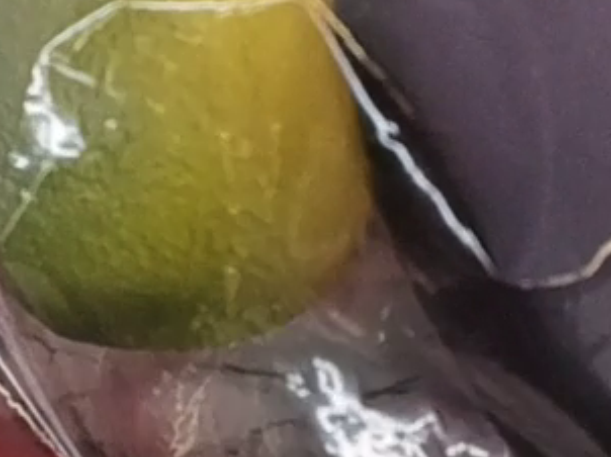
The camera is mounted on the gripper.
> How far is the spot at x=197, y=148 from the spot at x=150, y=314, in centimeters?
~2.1 cm
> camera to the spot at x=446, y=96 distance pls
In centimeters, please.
~12.9 cm
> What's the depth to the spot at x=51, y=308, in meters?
~0.083 m
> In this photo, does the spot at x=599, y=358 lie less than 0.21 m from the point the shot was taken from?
Yes
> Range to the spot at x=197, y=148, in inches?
~2.9 in
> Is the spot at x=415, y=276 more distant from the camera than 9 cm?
Yes
